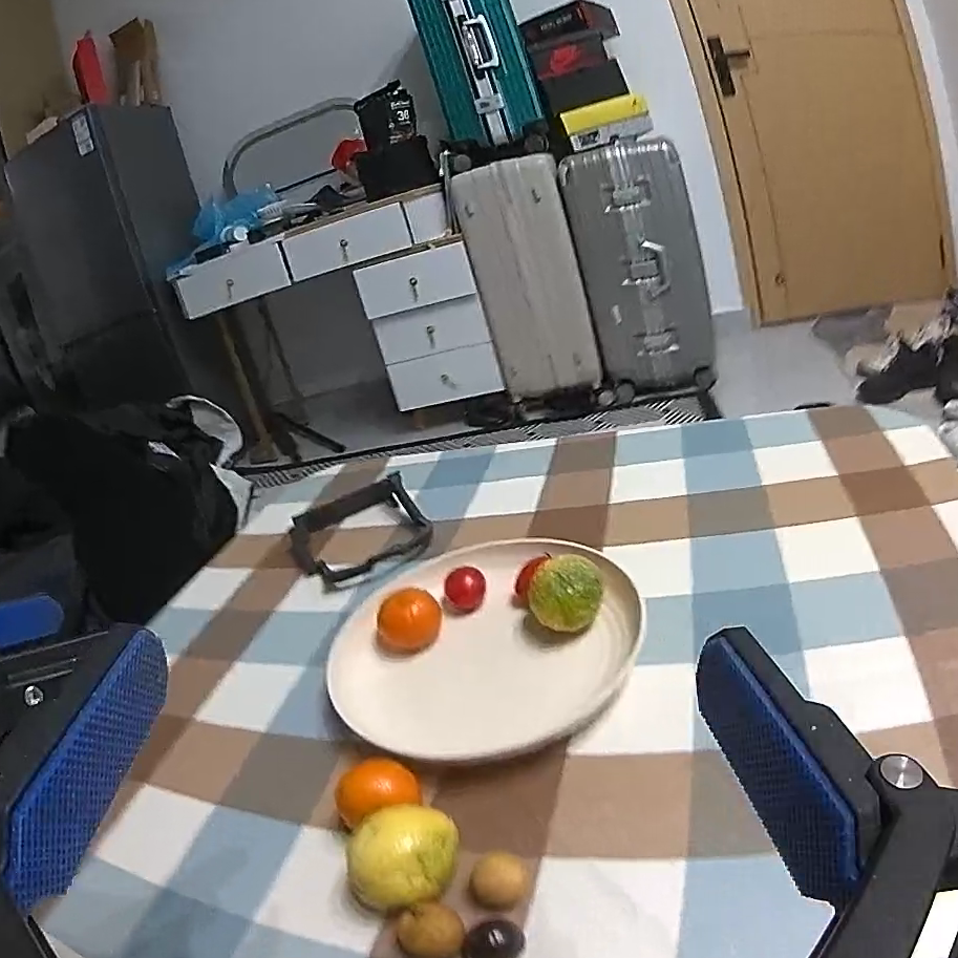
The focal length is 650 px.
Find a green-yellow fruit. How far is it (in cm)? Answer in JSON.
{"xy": [568, 591], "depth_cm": 39.2}
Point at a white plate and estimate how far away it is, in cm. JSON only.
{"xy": [497, 690], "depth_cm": 38.3}
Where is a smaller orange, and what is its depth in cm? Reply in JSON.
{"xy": [376, 785], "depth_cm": 29.2}
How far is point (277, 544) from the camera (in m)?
0.661
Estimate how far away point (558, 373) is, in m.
1.967
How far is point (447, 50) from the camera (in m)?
1.668
